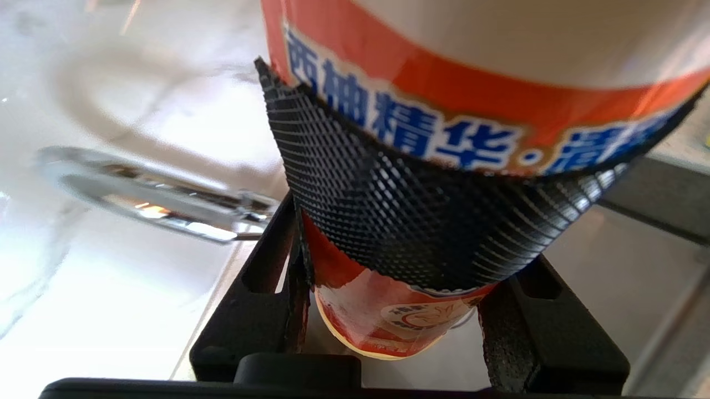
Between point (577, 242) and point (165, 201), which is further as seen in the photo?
point (577, 242)

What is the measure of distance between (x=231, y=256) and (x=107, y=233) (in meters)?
0.17

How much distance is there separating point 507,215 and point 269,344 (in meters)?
0.06

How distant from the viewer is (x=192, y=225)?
9.67 inches

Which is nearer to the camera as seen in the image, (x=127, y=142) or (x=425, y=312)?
(x=425, y=312)

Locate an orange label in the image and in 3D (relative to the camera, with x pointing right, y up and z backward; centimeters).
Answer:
(444, 94), at (1.1, 1.4, -4.7)

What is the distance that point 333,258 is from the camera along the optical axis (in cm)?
8.5

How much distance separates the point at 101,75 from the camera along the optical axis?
1.123ft

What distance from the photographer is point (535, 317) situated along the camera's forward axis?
0.270 feet

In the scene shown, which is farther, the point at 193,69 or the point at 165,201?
the point at 193,69

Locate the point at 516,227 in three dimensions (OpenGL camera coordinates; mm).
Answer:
(27, -4, -61)

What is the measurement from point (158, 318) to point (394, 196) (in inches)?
21.49

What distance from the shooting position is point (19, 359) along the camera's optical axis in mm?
392

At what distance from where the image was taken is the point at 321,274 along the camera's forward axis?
9.7 centimetres

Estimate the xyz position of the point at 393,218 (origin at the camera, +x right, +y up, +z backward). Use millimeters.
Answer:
(6, -3, -64)

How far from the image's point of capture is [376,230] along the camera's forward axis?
68mm

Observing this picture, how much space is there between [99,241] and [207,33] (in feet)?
0.85

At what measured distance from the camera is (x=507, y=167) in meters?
0.05
